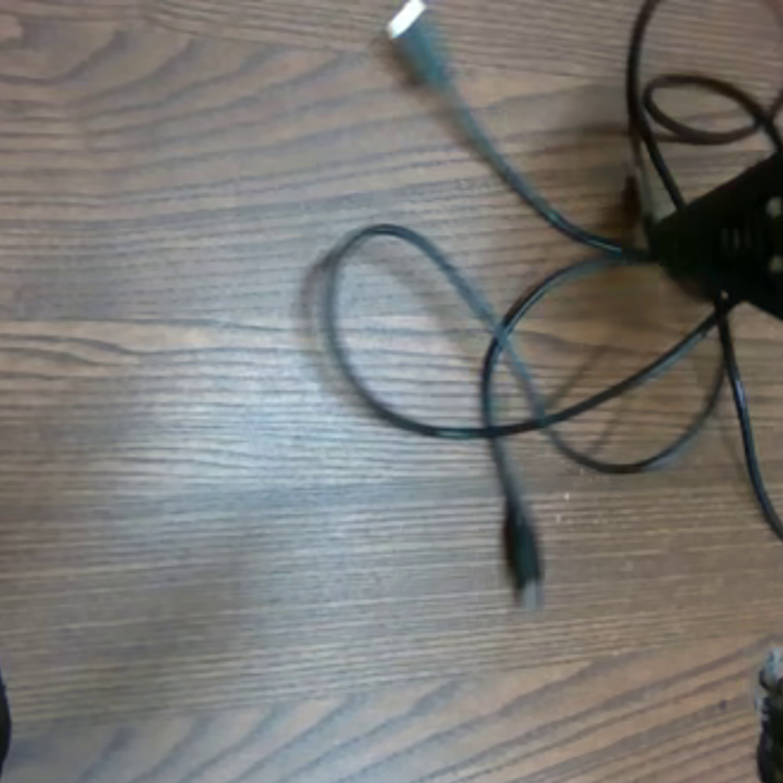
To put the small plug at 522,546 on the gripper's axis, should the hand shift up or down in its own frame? Shift down.
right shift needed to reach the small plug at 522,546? yes
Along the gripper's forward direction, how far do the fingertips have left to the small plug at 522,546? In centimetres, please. Still 22.9 cm.
